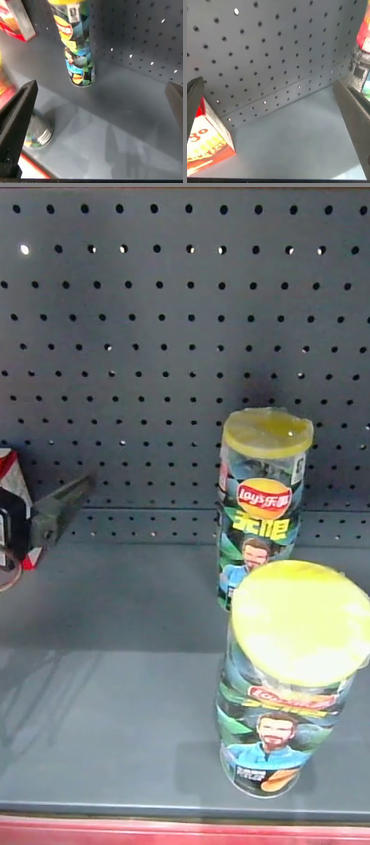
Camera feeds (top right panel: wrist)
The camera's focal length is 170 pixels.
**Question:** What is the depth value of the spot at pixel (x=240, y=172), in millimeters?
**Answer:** ~281 millimeters

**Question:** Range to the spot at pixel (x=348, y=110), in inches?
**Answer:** ~4.5 inches

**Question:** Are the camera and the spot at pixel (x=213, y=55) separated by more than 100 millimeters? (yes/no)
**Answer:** yes

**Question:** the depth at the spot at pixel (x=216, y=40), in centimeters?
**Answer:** ~19.8 centimeters

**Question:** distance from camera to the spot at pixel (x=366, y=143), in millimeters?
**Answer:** ~95 millimeters

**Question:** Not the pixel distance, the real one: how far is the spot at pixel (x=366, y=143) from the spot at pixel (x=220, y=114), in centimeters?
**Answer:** ~24.4 centimeters

